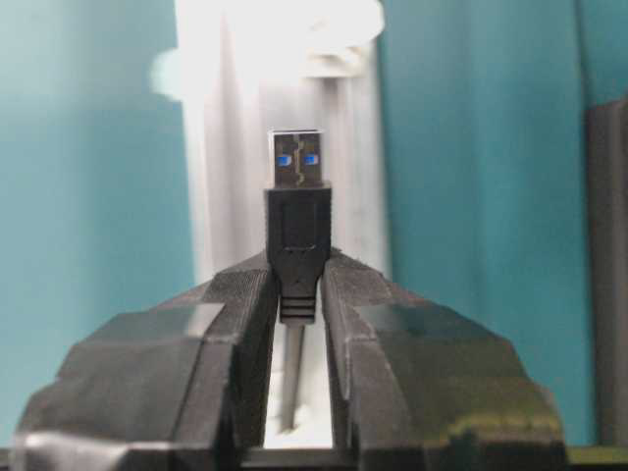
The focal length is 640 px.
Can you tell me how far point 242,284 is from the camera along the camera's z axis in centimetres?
11.8

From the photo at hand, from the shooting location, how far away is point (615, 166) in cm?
22.7

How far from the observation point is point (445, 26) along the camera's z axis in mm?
233

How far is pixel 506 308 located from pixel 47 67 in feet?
0.611

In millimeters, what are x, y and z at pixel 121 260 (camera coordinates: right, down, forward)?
(-66, 6, 223)

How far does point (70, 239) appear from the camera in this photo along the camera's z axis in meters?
0.221

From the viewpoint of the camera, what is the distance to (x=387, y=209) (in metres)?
0.233

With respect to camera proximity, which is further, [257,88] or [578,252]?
[578,252]

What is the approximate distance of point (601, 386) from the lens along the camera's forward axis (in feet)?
0.789

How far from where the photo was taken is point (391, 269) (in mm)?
235

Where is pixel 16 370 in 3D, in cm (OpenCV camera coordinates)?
(-10.2, 4.4, 22.1)

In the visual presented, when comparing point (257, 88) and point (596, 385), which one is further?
point (596, 385)

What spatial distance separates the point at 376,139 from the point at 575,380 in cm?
12.2

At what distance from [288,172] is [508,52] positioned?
13.0cm

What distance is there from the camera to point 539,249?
241 millimetres

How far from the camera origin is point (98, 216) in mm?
222

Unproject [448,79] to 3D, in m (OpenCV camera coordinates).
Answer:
(0.051, -0.061, 0.234)

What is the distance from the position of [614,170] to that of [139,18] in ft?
0.576

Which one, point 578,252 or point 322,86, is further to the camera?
point 578,252

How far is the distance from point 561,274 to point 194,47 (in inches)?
6.23
